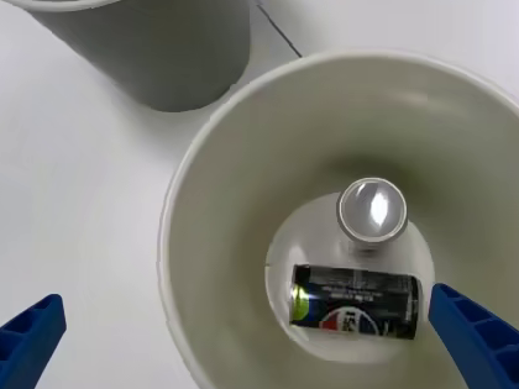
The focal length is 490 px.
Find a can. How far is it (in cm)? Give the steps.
Position in the image: (323, 299)
Edges: (291, 294), (418, 307)
Apparent size = √((418 - 291)² + (307 - 294)²) = 128 px
Real size ≈ 10.0 cm
Distance = focal length · real size / apparent size = 490 · 10.0 / 128 = 38.3 cm
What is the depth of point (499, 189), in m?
0.288
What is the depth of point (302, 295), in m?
0.392
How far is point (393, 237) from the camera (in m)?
0.343
